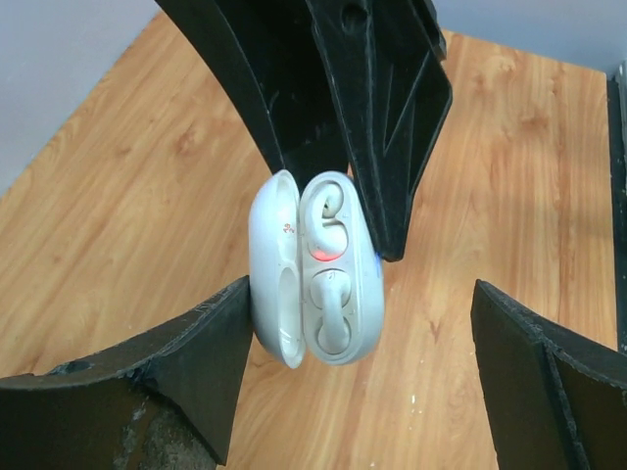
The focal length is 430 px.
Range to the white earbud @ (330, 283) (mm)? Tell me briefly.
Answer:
It's roughly 140 mm from the lens.
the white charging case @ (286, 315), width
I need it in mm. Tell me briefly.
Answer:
Around 45 mm across.
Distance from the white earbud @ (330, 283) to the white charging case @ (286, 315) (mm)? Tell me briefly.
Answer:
18 mm
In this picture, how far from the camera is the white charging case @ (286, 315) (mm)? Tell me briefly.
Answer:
It's about 136 mm away.
